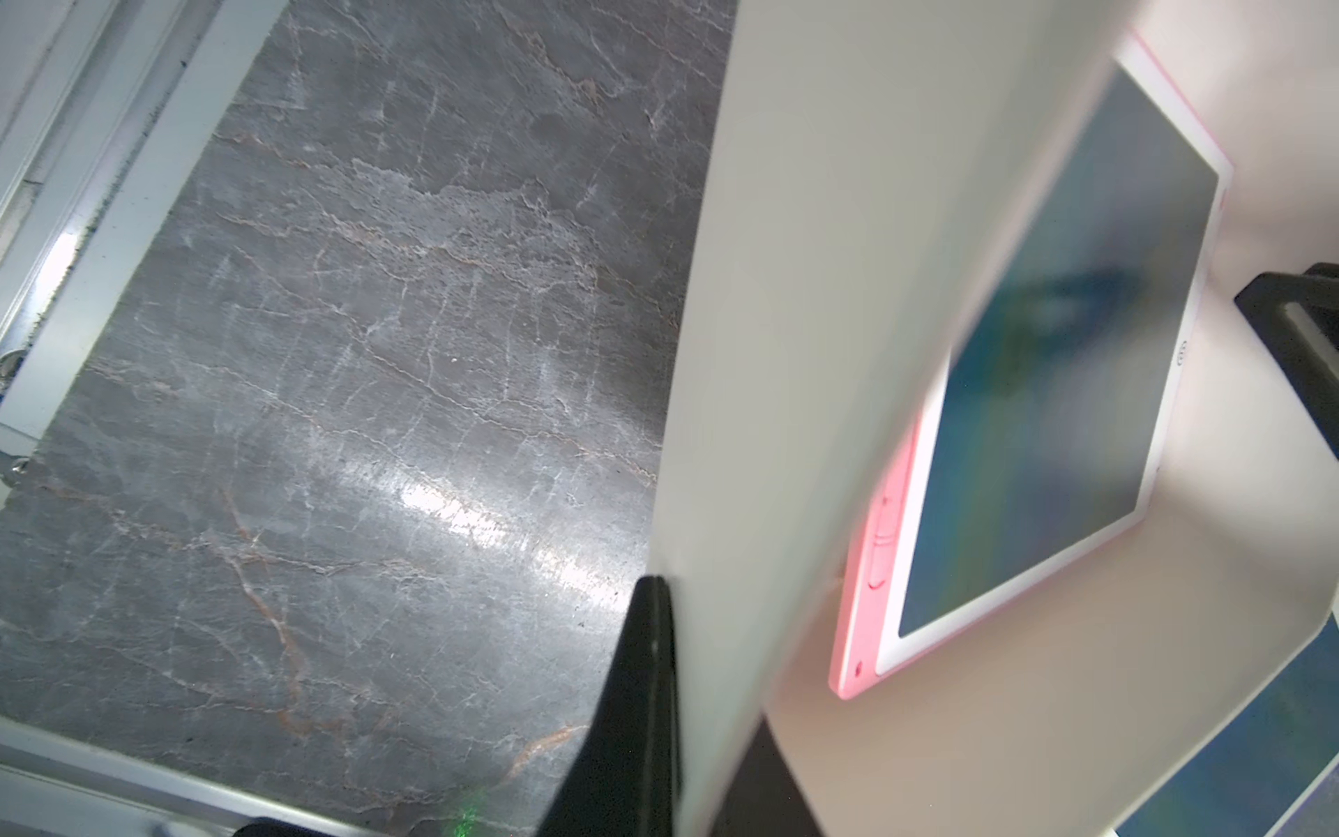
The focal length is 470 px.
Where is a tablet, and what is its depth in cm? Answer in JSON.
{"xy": [1020, 472], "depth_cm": 15.5}
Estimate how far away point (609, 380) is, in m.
0.218
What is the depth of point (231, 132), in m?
0.178
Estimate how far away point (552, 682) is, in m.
0.223
